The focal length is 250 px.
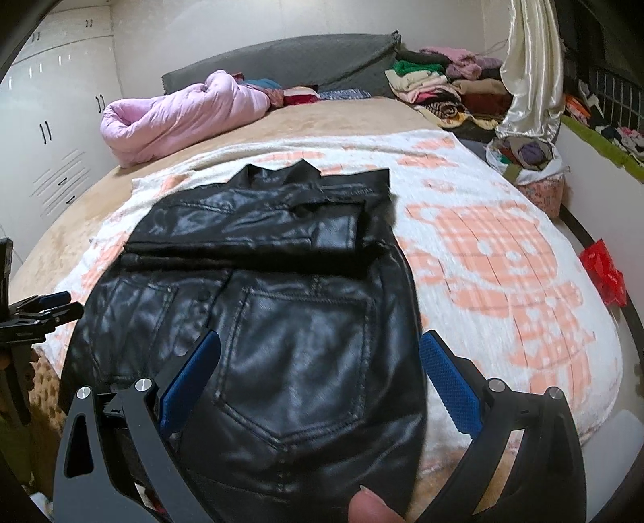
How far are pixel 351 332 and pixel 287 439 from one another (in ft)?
0.361

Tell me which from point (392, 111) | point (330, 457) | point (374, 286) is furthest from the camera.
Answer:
point (392, 111)

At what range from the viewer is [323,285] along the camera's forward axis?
0.258m

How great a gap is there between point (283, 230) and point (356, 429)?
0.218m

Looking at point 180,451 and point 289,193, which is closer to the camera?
point 180,451

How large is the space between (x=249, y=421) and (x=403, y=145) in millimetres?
697

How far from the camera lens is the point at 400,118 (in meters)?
0.926

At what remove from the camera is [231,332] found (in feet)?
0.725

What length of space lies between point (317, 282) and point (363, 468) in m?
0.187

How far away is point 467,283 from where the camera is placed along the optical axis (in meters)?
0.244

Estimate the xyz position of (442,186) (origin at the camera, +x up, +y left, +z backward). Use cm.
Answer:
(14.5, -23.1, -40.9)

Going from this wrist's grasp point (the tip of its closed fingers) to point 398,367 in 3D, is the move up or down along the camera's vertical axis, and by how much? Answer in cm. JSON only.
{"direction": "down", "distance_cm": 4.5}

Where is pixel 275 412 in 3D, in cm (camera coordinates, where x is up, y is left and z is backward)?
(-12.0, 3.6, -17.1)

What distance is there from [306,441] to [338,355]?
0.080 metres

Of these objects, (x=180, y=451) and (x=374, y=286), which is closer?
(x=180, y=451)

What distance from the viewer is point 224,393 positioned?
0.182m

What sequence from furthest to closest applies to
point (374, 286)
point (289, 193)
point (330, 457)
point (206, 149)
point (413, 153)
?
point (206, 149) > point (413, 153) > point (289, 193) > point (374, 286) > point (330, 457)

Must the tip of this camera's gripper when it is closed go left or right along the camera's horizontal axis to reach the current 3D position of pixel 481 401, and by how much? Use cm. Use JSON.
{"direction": "right", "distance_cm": 5.2}

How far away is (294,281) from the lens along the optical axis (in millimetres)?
266

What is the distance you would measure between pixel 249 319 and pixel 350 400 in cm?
12.2

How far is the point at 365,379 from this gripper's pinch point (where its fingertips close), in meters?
0.086

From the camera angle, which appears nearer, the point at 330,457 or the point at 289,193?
the point at 330,457

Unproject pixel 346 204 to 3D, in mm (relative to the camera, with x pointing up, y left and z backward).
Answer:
(71, -31, -287)

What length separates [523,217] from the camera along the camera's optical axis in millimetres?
318

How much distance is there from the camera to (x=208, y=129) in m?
0.957

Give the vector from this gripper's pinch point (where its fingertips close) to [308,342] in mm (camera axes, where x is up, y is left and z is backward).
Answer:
(-33, 11, -83)

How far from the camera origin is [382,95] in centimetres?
161.8
